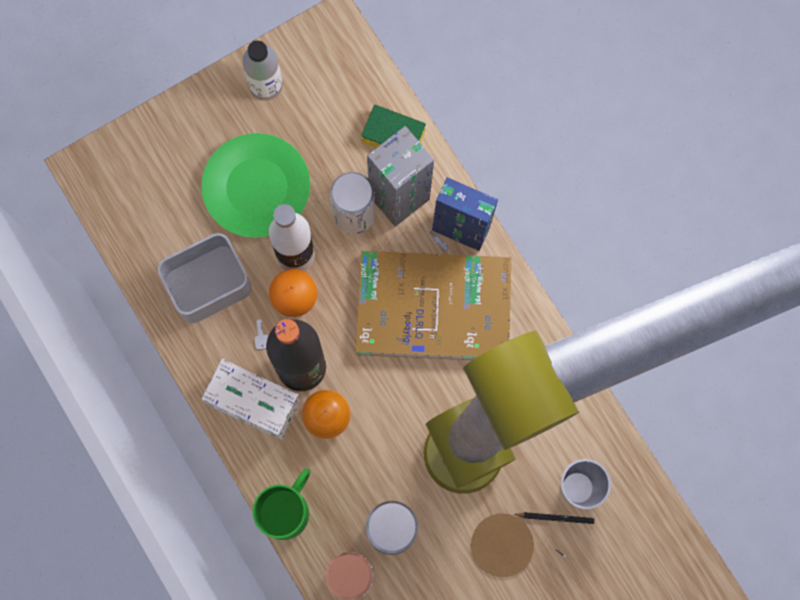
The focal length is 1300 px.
Relative to the camera, the cup at [585, 484] sits at a depth of one hundred ninety-six centimetres.
Measured from the camera, the bottle at [296, 354] is one hundred seventy-seven centimetres away.
Of the spot at pixel [582, 378] and the pencil at [556, 517], the one in front from the camera's view is the spot at pixel [582, 378].
